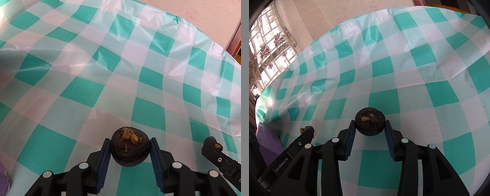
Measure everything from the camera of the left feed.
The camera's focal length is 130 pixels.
> Can you tell how much farther the camera is from pixel (143, 114) than from the dark brown fruit at (130, 147)?
88mm
> Measured from the camera, is pixel (35, 95) farther than pixel (116, 33)?
nope
> Give me the range from the camera to pixel (104, 66).
254mm
> Kindly provide the distance between the dark brown fruit at (130, 147) and pixel (46, 60).
207mm
> Is it pixel (221, 64) or pixel (66, 142) that's closer to the camera?
pixel (66, 142)
> Please tell me the depth of pixel (46, 60) as seen from the camera.
196mm
